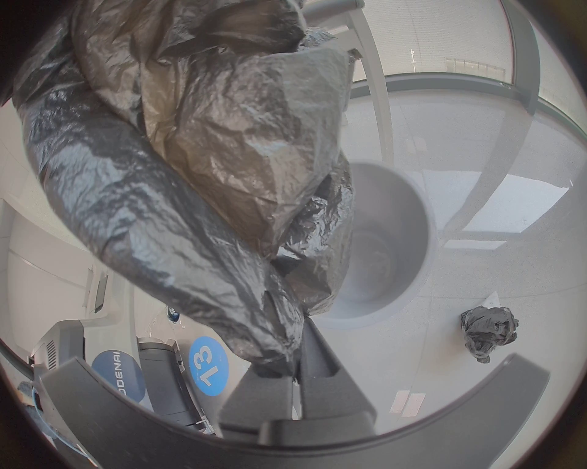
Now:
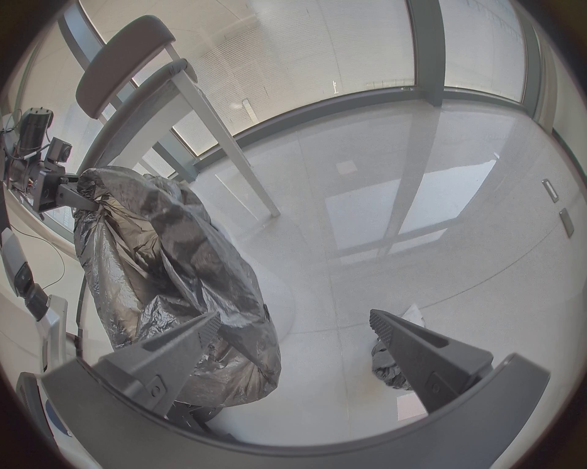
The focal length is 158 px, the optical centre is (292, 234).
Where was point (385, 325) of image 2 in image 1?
on the gripper
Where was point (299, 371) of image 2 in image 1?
[386, 331]
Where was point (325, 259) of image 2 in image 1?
hidden
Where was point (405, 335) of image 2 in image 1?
on the gripper
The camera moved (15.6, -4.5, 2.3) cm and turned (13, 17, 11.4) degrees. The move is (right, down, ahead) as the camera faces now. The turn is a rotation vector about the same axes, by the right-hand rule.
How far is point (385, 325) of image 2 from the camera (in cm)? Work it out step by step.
Same point in image 1: it moves with the camera, so can't triangulate
Depth ≈ 7.3 cm
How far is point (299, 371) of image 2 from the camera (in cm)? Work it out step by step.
Same point in image 1: (386, 331)
Lens distortion: too large to triangulate
Depth ≈ 26.7 cm
